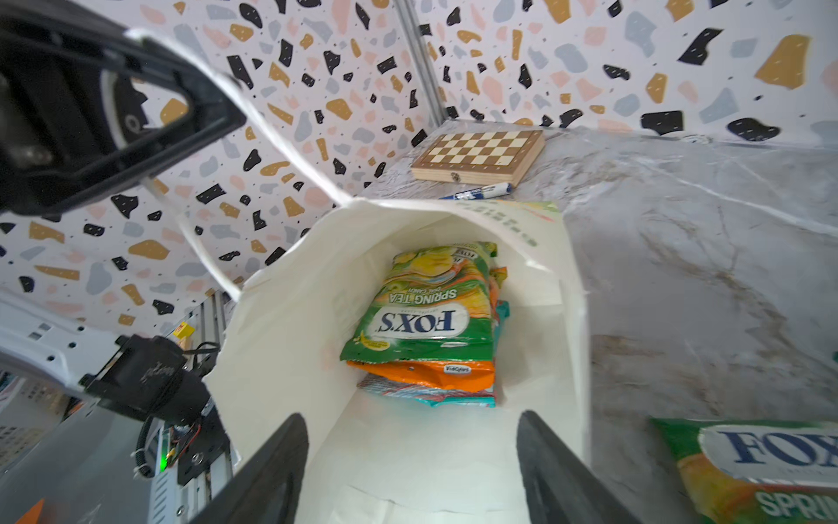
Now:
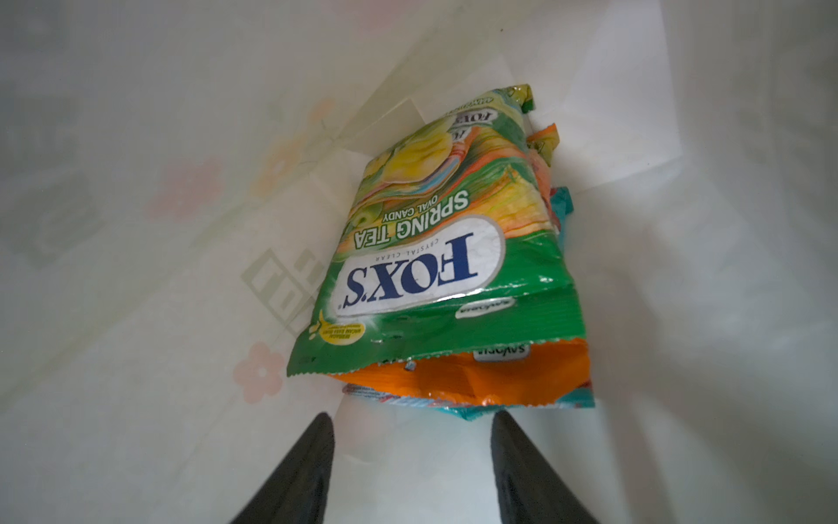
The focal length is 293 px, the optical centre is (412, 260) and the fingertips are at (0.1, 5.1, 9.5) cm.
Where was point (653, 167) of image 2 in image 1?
[549, 305]
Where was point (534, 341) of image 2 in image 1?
[472, 361]
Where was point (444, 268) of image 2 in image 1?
[438, 323]
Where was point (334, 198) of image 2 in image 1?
[375, 269]
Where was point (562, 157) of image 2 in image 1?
[507, 285]
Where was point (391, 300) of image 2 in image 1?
[407, 333]
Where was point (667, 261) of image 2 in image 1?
[543, 352]
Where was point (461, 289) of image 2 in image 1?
[445, 335]
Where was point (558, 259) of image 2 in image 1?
[490, 332]
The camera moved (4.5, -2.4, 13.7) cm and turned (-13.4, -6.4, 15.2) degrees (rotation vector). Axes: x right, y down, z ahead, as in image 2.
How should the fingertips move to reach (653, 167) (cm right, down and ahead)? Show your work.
In image 1: (549, 305)
Lens distortion: small
With the camera's turn undone = (549, 305) rotated by (13.4, 6.4, -15.2) degrees = (590, 193)
Parallax in x = 590 − 653 = -63 px
Pixels from centre = 590 − 412 = 178 px
Depth = (focal length × move right − pixels from centre × move ahead) ÷ parallax = (293 × 4.5 − 178 × 13.7) ÷ (-63) = (1318.5 − 2438.6) ÷ (-63) = -1120.1 ÷ (-63) = 17.8 cm
Right of the camera ≈ 14.7 cm
Down from the camera ≈ -5.3 cm
From the fingertips = (right, down, depth) − fingertips = (14.7, -5.3, 17.8) − (0.1, 5.1, 9.5) = (14.6, -10.4, 8.3) cm
Would the fingertips close on that exact spot? no
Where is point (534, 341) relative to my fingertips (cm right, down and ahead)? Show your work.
In image 1: (472, 361)
Lens distortion: small, but non-square pixels can throw off triangulation
Estimated depth ≈ 10.3 cm
Right of the camera ≈ 4.3 cm
Down from the camera ≈ 2.6 cm
From the fingertips = (right, down, depth) − fingertips = (4.3, 2.6, 10.3) − (0.1, 5.1, 9.5) = (4.2, -2.5, 0.8) cm
Would the fingertips close on that exact spot? no
